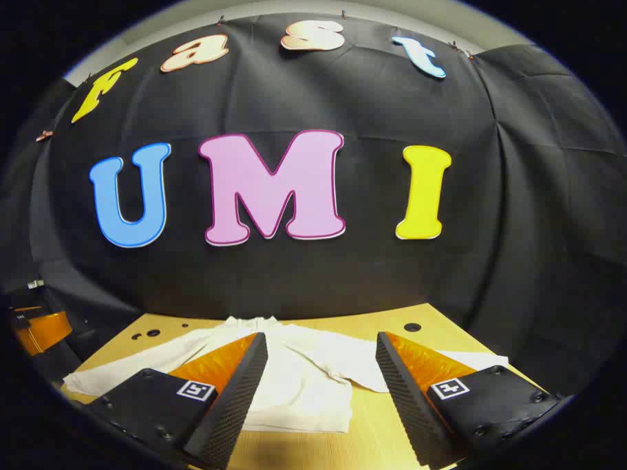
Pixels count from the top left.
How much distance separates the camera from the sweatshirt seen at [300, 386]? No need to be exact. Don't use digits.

fourteen inches

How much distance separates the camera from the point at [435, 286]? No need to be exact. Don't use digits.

twenty-eight inches

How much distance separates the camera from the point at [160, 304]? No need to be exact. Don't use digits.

twenty-five inches

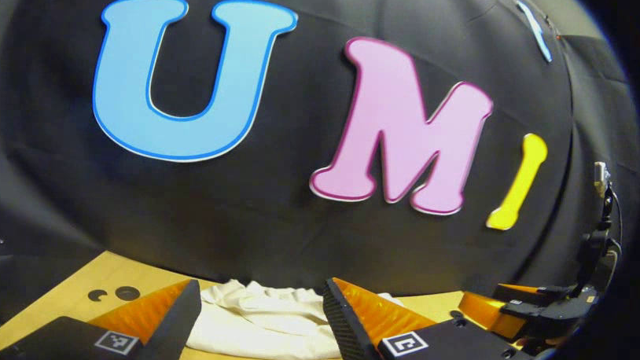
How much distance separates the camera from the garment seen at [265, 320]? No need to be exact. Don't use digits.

seventeen inches

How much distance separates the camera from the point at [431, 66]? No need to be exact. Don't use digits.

fifteen inches

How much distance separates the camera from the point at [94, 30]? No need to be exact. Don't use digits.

nine inches

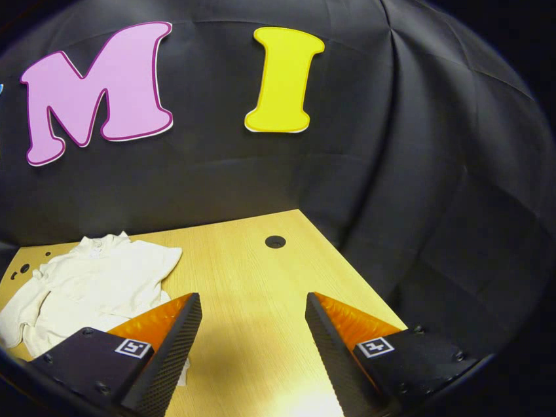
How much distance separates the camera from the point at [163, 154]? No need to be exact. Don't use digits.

sixteen inches

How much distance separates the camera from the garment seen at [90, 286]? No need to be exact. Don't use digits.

thirteen inches

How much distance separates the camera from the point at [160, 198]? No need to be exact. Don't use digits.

nineteen inches

